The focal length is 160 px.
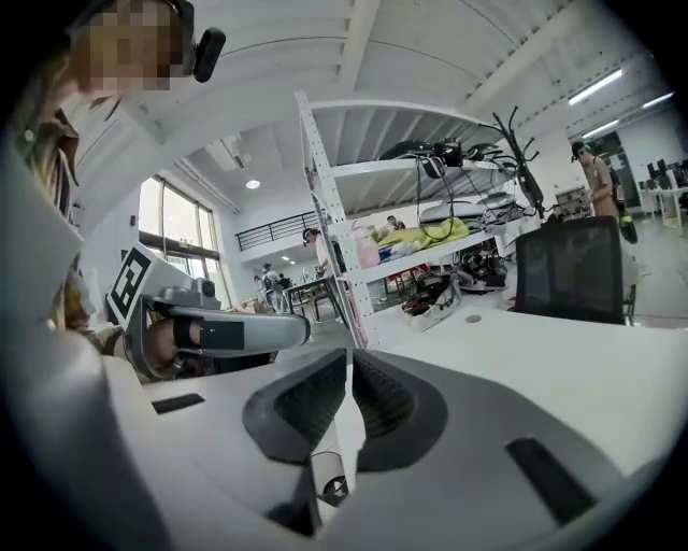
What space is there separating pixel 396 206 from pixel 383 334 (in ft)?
3.276

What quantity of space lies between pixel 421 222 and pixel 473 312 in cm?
69.9

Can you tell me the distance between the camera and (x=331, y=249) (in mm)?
1150

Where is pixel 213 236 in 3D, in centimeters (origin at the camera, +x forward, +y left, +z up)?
(508.1, 509.7, 128.7)

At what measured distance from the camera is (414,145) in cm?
72.2

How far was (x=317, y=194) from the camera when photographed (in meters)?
0.997

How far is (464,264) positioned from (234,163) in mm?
6344

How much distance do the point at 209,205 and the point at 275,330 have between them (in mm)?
7442

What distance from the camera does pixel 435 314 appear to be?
744mm

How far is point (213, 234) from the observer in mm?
5080

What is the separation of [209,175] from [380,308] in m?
6.257

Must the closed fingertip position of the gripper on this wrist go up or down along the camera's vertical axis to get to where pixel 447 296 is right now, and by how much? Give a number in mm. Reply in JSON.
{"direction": "down", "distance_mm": 91}

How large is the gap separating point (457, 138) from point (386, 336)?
1709mm

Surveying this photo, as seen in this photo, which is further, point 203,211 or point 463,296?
point 203,211

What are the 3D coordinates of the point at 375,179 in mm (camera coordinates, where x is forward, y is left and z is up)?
(711, -135, 434)

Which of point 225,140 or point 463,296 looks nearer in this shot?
point 463,296

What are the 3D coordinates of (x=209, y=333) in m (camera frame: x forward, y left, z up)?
(0.092, 0.100, -0.045)

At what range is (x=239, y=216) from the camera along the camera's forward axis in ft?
20.678

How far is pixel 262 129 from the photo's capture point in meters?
3.259

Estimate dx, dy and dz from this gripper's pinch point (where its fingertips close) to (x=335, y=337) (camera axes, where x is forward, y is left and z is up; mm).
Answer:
(1781, 133, -767)

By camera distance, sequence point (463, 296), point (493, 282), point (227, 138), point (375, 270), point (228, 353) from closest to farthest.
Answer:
point (228, 353) → point (375, 270) → point (493, 282) → point (463, 296) → point (227, 138)

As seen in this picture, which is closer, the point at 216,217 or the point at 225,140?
the point at 225,140

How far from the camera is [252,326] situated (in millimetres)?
105

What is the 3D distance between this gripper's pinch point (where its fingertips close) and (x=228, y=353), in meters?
0.082

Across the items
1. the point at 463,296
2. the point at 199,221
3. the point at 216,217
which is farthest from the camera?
the point at 216,217

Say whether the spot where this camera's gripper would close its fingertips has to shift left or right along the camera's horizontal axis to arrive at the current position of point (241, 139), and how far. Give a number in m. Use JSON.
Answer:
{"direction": "left", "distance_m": 2.914}

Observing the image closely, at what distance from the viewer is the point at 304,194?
21.953 ft
